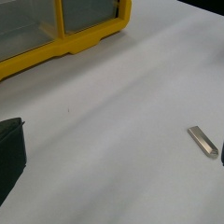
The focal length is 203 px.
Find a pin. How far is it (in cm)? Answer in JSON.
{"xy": [203, 140], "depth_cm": 20.9}
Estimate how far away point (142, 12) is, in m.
0.432
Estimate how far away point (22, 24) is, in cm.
24.0
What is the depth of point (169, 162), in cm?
19.2
